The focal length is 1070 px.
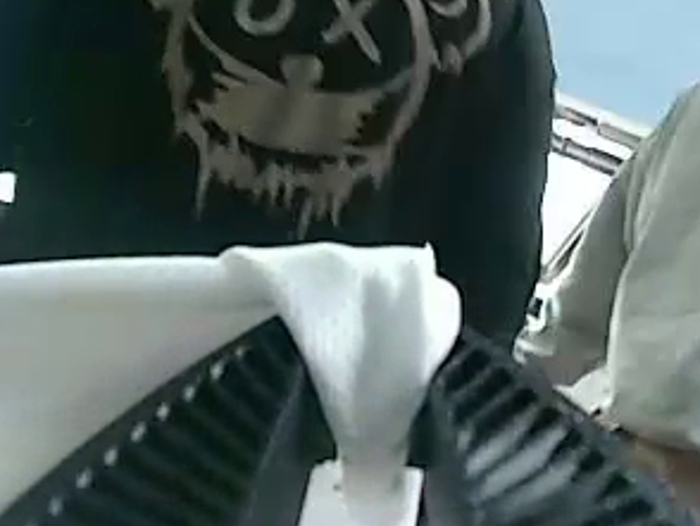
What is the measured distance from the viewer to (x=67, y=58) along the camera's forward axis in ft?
2.83

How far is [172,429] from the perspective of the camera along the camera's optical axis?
10.8 cm

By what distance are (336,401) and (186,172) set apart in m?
0.75

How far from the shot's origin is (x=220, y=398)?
0.11 m

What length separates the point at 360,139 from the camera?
0.85 meters

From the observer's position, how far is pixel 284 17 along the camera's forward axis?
0.83 m

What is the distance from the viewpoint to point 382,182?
2.827ft

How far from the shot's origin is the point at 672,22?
8.793 ft

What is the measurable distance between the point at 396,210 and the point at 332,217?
5.3 cm

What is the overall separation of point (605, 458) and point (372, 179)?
76.2 centimetres

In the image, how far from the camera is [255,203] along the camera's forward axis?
85.9cm

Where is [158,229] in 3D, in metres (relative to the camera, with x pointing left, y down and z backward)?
(0.152, -0.027, -0.869)

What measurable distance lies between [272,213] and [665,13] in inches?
82.69

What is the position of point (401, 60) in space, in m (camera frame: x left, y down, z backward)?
(-0.040, -0.160, -0.837)

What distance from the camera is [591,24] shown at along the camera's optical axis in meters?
2.64

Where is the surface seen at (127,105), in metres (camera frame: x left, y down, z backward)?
(0.175, -0.124, -0.856)
